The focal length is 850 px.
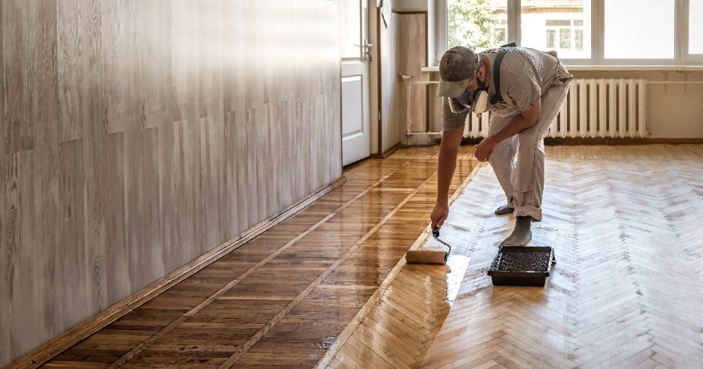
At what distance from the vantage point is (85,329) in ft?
9.23

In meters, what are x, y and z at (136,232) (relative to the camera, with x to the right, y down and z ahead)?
(-0.81, 0.18, 3.22)

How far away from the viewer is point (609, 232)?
429 cm

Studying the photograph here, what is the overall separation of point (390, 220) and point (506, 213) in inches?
27.0

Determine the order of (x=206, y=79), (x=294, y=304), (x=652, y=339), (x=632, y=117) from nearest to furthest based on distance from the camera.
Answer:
(x=652, y=339) → (x=294, y=304) → (x=206, y=79) → (x=632, y=117)

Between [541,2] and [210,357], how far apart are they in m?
7.10

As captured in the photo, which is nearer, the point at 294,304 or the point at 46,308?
the point at 46,308

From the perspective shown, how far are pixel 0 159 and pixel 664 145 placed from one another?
7.21m

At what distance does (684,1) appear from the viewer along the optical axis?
8422mm

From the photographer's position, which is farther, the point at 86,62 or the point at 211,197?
the point at 211,197

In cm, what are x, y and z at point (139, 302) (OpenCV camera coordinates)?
(-79, 44, 317)

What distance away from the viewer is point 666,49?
8562mm

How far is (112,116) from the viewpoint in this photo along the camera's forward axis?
3.04m

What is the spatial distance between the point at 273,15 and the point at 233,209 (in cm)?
121

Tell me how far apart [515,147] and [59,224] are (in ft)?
8.65

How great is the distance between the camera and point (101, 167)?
9.70ft

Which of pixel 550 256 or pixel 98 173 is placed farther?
pixel 550 256

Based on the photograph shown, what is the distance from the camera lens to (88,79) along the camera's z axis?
2.87m

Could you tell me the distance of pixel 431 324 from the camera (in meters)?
2.85

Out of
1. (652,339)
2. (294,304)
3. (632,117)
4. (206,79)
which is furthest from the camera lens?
(632,117)

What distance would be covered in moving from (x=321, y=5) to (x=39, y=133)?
3443 mm

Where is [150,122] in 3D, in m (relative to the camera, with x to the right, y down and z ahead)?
(-0.79, -0.24, 3.33)

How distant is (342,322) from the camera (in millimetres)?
2896
